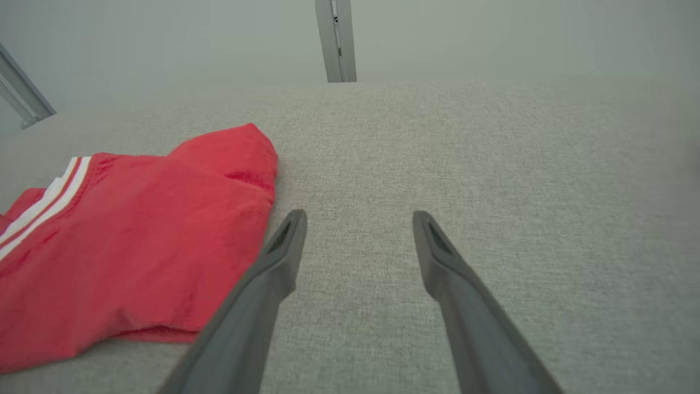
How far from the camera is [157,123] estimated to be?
0.36 metres

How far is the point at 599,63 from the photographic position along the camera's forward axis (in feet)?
1.86

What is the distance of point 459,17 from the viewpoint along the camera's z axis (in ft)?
1.85

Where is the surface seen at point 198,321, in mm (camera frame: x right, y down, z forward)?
(-79, 67, 140)

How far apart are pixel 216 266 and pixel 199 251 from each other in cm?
1.3

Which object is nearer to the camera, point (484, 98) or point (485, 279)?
point (485, 279)

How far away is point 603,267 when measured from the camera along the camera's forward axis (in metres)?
0.15

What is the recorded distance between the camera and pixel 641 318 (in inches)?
5.00

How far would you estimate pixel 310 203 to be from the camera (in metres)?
0.20

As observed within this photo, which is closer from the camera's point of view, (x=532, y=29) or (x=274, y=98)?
(x=274, y=98)

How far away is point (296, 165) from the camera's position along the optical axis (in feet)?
0.78

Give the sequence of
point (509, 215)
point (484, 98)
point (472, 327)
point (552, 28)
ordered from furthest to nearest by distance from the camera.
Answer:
point (552, 28) → point (484, 98) → point (509, 215) → point (472, 327)

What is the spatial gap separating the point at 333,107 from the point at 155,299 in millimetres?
254

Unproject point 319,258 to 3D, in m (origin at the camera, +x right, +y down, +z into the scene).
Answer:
(-0.018, 0.040, 0.170)

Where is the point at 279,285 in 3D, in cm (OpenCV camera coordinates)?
(-2.1, 2.8, 8.2)

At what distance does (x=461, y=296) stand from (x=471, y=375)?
0.02 metres

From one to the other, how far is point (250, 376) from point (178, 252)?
4.57 inches

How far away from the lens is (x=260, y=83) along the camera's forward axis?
0.73 m

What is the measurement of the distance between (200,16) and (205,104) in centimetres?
42.1

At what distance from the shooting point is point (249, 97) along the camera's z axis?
38.0 centimetres

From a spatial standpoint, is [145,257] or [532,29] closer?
[145,257]

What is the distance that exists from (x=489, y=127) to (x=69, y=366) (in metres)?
0.35

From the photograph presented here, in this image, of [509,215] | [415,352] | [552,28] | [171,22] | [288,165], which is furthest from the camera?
[171,22]
